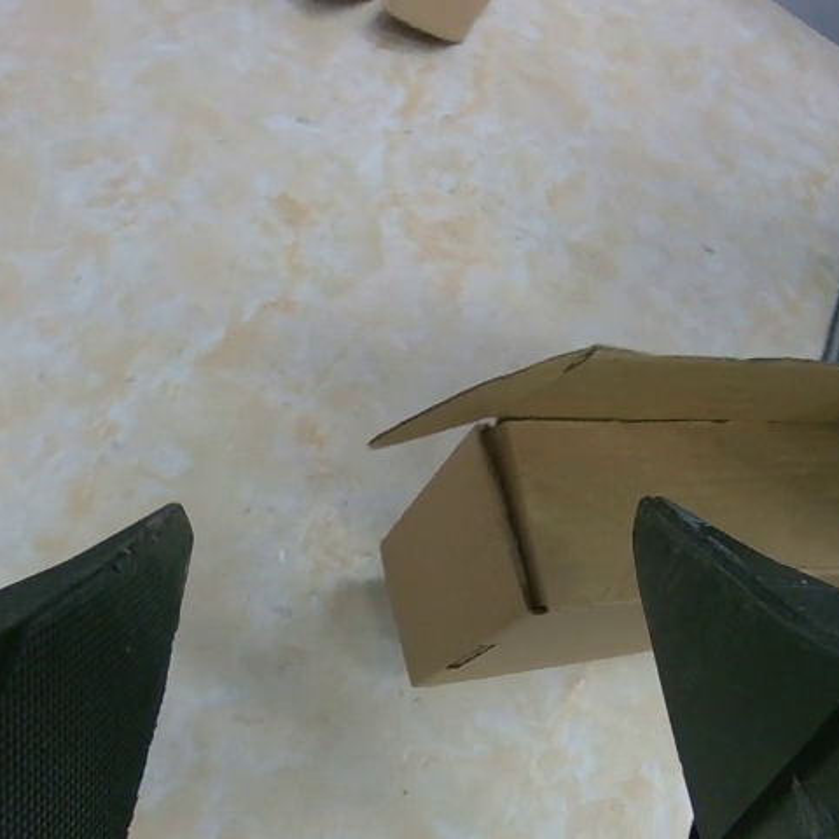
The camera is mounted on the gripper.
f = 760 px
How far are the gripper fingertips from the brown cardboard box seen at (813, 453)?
My estimate: 5.4 inches.
